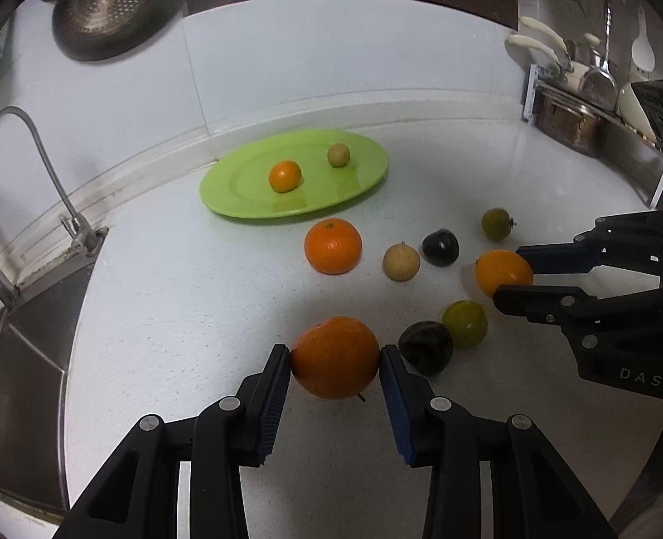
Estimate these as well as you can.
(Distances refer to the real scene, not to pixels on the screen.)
> So how far is pixel (492, 342) from pixel (350, 451)? Roughly is fine.
11 cm.
> How far does the camera sit from pixel (121, 181)? Roughly is fine.
33 cm.
> Report the depth value at pixel (173, 245). Roughly is fine.
25 cm.
> Which sits in front relative to the camera, pixel (104, 238) or pixel (492, 342)?
Pixel (492, 342).
> Could you estimate how far pixel (393, 209) is from the camera? Roughly is fine.
25 cm.
> Please tell me the depth of pixel (477, 216) as seen from the camera. Roughly is fine.
24 cm.
> What's the spatial distance between pixel (477, 216) and pixel (104, 238)? Roughly is fine.
45 cm.
